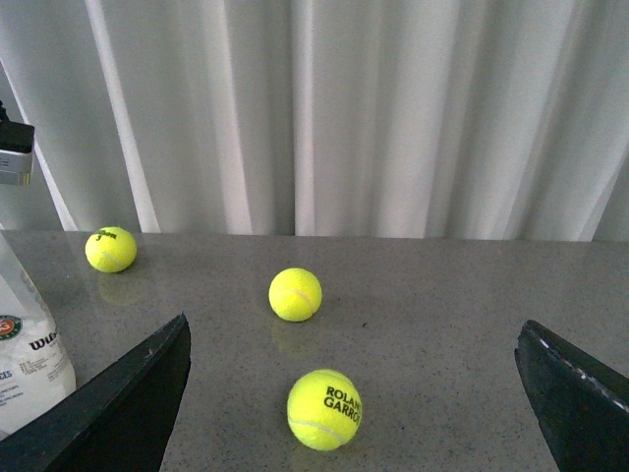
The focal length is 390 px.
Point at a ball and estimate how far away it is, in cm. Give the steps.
Position in the image: (324, 407)
Edge pixels: (306, 374), (341, 445)
Apparent size = √((341 − 306)² + (445 − 374)²) = 79 px
Physical size ≈ 6.6 cm
Distance = focal length × physical size / apparent size = 390 × 6.6 / 79 = 32.6 cm
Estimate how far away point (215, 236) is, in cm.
70.8
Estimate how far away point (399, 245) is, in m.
0.695
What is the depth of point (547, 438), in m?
0.088
